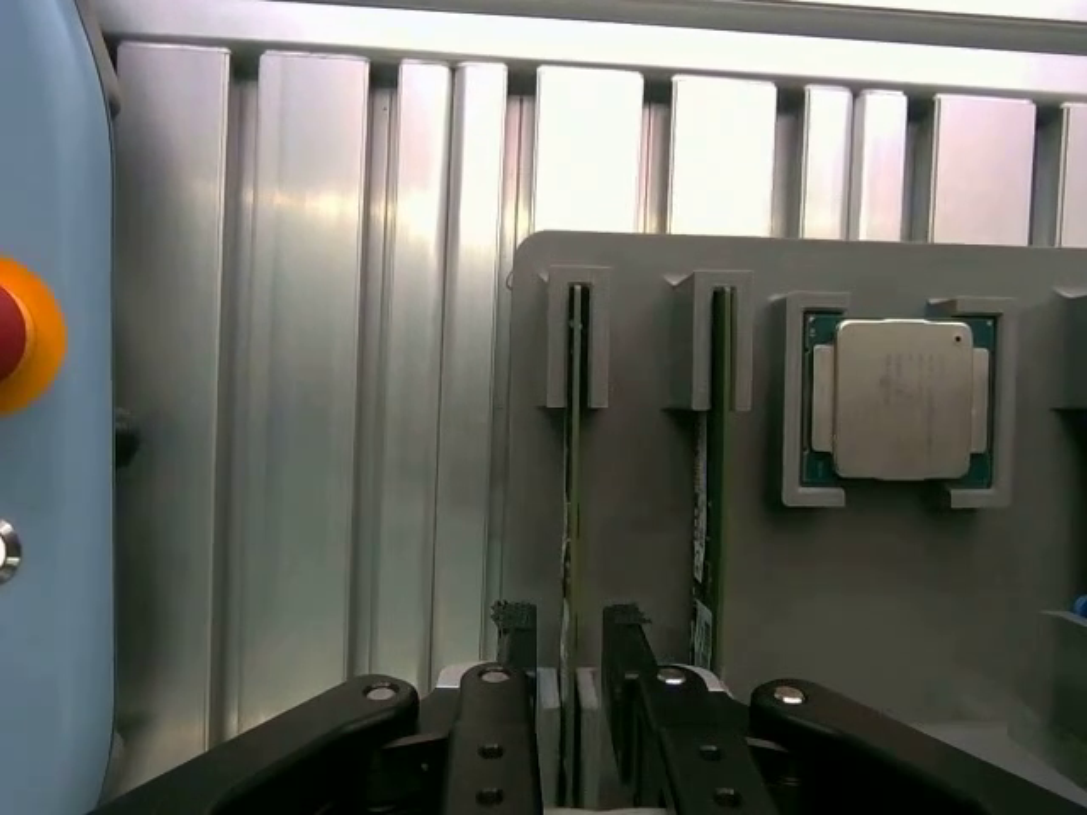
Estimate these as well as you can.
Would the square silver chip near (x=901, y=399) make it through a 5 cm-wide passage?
Yes.
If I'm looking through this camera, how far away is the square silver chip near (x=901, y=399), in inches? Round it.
7 in.
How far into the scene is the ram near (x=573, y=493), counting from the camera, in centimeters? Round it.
Roughly 17 cm.
